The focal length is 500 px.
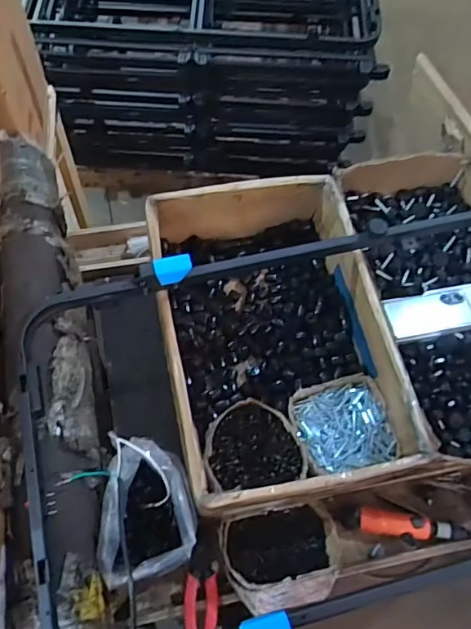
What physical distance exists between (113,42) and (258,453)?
1298mm

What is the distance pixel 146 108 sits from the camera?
159.7cm

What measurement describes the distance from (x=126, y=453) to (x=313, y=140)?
4.699ft

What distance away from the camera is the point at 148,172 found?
1.849 meters

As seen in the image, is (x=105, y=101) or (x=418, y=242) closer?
(x=418, y=242)

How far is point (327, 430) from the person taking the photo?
2.704ft

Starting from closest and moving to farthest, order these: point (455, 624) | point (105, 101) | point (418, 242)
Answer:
1. point (418, 242)
2. point (455, 624)
3. point (105, 101)

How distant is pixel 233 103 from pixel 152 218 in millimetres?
907

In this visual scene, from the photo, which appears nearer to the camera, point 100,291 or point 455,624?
point 100,291

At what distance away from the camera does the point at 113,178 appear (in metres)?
1.916

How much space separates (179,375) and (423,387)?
0.459m

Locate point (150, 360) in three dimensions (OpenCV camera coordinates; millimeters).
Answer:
(-159, 86, 920)

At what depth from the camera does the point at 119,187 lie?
191.7 cm

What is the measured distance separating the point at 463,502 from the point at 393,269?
45.1cm

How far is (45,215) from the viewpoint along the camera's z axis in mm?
837

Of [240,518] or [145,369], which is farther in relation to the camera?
[145,369]

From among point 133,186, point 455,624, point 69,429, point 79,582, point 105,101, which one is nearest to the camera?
point 79,582

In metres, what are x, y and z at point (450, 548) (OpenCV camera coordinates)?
(0.348, 0.381, 0.818)

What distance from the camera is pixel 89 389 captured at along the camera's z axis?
75.0 centimetres

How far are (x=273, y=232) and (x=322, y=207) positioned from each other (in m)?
0.106

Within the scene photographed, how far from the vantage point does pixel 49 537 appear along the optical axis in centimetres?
59.3

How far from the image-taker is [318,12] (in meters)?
1.909

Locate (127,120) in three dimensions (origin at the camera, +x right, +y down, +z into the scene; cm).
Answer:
(-35.9, -64.1, 165.9)
